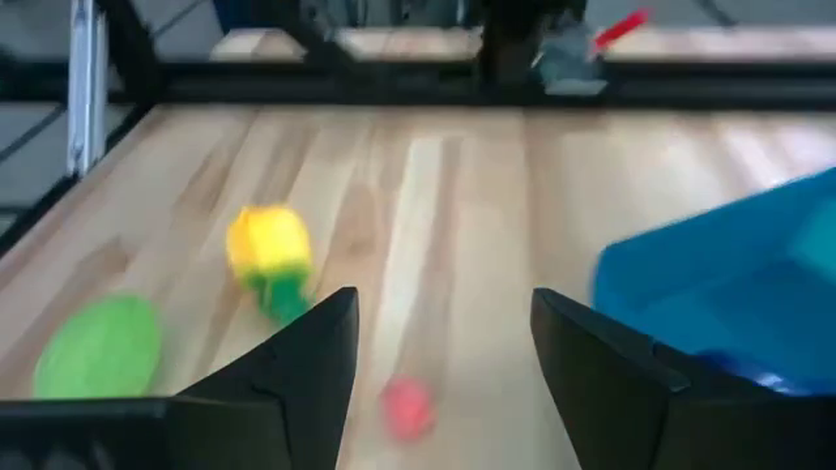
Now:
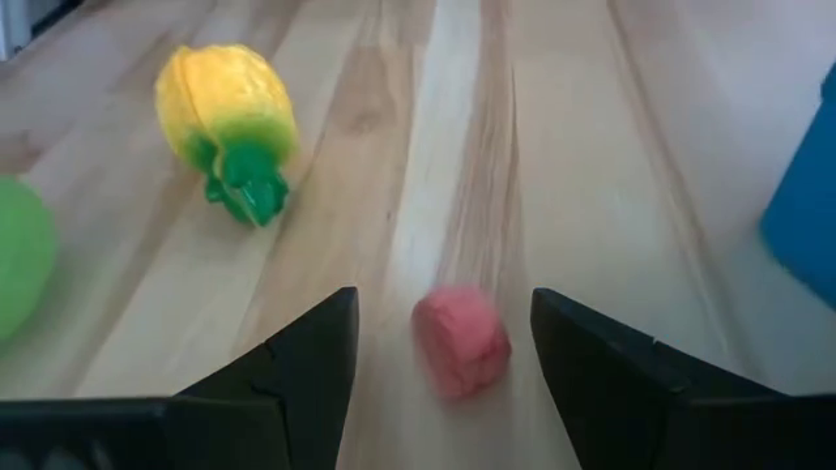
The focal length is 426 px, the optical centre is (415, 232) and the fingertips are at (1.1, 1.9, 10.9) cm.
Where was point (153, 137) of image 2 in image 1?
[210, 253]
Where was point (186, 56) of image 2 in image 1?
[248, 215]
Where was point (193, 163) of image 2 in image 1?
[249, 285]
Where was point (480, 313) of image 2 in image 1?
[416, 395]
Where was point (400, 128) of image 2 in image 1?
[380, 256]
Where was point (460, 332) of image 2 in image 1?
[406, 404]
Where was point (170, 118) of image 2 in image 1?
[237, 257]
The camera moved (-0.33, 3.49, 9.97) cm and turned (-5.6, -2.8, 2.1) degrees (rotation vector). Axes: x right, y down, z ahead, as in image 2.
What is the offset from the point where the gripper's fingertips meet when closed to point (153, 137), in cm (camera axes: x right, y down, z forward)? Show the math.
Same point in image 1: (210, 253)
Lens distortion: small
With the camera's turn undone = (210, 253) rotated by (5.6, 2.8, -2.1) degrees = (235, 218)
Disparity in x = 235 - 153 = 82 px
Pixels from centre = 235 - 415 = -180 px
Depth = (focal length · move right - pixels from centre · move ahead) / disparity = (426 · (-0.33) - (-180) · 9.97) / 82 = (-140.58 - (-1794.6)) / 82 = 1654.02 / 82 = 20.2 cm
Right of the camera = (x - centre x) · depth / focal length = (153 - 415) · 20.2 / 426 = -12.4 cm
Down from the camera = (y - centre y) · depth / focal length = (137 - 232) · 20.2 / 426 = -4.5 cm
Offset = (right, down, depth) - fingertips = (-12.4, -4.5, 20.2) - (1.1, 1.9, 10.9) = (-13.5, -6.4, 9.3) cm
Is that point where the fingertips would close? no
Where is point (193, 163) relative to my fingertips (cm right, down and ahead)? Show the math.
Same point in image 1: (249, 285)
Lens distortion: small
With the camera's turn undone = (249, 285) rotated by (5.6, 2.8, -2.1) degrees = (275, 248)
Disparity in y = 248 - 163 = 85 px
Pixels from centre = 248 - 232 = 16 px
Depth = (focal length · move down - pixels from centre · move ahead) / disparity = (426 · 3.49 - 16 · 9.97) / 85 = (1486.74 - 159.52) / 85 = 1327.22 / 85 = 15.6 cm
Right of the camera = (x - centre x) · depth / focal length = (193 - 415) · 15.6 / 426 = -8.1 cm
Down from the camera = (y - centre y) · depth / focal length = (163 - 232) · 15.6 / 426 = -2.5 cm
Offset = (right, down, depth) - fingertips = (-8.1, -2.5, 15.6) - (1.1, 1.9, 10.9) = (-9.2, -4.4, 4.7) cm
Is that point where the fingertips would close? no
